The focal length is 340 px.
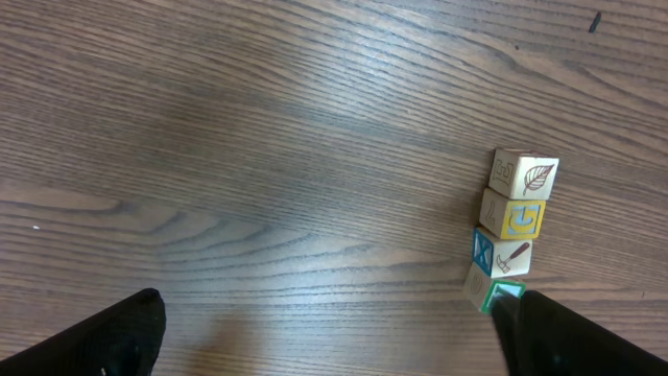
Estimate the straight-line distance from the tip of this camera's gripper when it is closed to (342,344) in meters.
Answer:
0.22

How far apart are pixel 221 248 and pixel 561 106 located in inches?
10.74

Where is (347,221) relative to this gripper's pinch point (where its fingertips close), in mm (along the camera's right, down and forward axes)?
(10, -9, 163)

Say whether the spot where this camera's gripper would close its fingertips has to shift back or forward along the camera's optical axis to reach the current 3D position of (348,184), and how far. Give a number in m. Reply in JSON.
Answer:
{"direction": "forward", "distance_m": 0.154}

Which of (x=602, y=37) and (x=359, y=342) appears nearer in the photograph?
(x=602, y=37)

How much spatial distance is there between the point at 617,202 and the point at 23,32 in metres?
0.44

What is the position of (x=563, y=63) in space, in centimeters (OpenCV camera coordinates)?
(16.2, -8.9, 23.8)

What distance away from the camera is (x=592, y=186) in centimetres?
27.3

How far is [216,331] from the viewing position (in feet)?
0.91

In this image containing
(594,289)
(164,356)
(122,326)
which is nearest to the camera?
(122,326)

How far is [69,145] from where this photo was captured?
21.8 cm

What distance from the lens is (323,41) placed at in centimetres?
21.6

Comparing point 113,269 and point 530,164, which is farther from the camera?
point 113,269

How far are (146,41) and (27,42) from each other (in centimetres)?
6.7

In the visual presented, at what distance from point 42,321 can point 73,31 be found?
0.21 m

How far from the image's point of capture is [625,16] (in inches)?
9.18

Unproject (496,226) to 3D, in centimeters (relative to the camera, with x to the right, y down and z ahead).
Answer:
(11.8, 2.7, 24.7)

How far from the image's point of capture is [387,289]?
282 millimetres

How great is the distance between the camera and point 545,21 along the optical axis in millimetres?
228

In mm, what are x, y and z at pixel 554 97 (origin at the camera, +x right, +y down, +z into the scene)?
(160, -67, 245)

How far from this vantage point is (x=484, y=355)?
31.8cm

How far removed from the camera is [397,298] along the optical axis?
286 mm

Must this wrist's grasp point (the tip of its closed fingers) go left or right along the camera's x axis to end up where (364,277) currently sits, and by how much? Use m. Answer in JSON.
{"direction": "right", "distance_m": 0.025}

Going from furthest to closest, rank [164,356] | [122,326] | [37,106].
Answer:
[164,356] > [37,106] > [122,326]

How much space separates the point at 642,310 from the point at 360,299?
0.915 feet

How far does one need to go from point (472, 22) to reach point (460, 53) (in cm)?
2.0
